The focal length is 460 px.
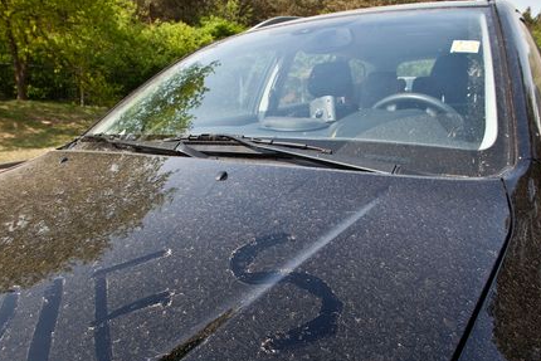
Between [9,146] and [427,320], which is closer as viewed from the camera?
[427,320]

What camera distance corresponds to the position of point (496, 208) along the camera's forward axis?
1.06 meters

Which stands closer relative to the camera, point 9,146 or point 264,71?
point 264,71

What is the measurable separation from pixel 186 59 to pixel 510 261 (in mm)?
1975

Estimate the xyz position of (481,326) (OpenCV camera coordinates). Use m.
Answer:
(0.35, 0.24, 0.77)

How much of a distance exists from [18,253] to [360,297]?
31.5 inches

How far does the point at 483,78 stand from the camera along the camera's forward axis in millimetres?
1535

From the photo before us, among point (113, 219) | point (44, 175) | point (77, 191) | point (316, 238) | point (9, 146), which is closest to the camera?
point (316, 238)

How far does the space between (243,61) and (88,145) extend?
2.79 ft

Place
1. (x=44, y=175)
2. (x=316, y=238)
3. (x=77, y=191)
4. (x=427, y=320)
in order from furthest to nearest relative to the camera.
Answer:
1. (x=44, y=175)
2. (x=77, y=191)
3. (x=316, y=238)
4. (x=427, y=320)

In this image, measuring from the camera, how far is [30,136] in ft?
42.3

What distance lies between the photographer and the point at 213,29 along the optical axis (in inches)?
1012

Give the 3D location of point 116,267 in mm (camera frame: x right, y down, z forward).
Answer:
(-328, 185, 958)

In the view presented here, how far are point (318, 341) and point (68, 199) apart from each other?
94 centimetres

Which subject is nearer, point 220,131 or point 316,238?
point 316,238

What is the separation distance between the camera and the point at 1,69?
63.5ft

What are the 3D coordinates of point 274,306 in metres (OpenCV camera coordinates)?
(0.01, 0.22, 0.81)

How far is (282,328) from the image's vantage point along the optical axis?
0.76 m

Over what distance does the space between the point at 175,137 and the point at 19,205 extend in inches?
23.3

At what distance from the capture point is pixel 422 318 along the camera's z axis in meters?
0.78

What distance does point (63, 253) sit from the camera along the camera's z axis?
3.41 ft

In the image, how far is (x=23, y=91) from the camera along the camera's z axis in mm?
19032

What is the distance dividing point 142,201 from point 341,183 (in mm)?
537
